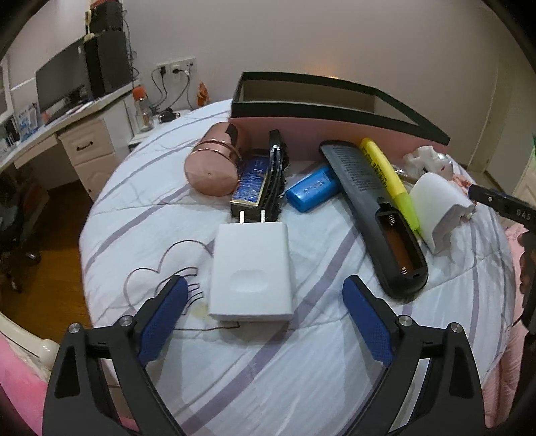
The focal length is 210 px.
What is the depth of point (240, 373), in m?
0.075
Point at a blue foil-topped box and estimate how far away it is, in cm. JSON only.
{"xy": [251, 181], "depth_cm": 15.0}
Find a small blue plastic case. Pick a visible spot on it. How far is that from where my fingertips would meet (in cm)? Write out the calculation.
Where the fingertips would meet: pixel (262, 274), depth ≈ 13.1 cm
Small blue plastic case: pixel (313, 189), depth ≈ 14.9 cm
Ahead = object depth - fingertip depth = 14.9 - 13.1 = 1.8 cm
Right of the fingertips ≈ 3.8 cm
Down from the fingertips ≈ -5.8 cm
Total distance = sqrt(ahead^2 + right^2 + down^2) = sqrt(1.8^2 + 3.8^2 + (-5.8)^2) = 7.2 cm
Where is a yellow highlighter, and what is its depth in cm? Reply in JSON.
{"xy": [389, 178], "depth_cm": 14.8}
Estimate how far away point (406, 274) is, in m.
0.099
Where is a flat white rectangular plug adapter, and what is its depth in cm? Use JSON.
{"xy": [250, 268], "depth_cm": 9.0}
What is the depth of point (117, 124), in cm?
71.6
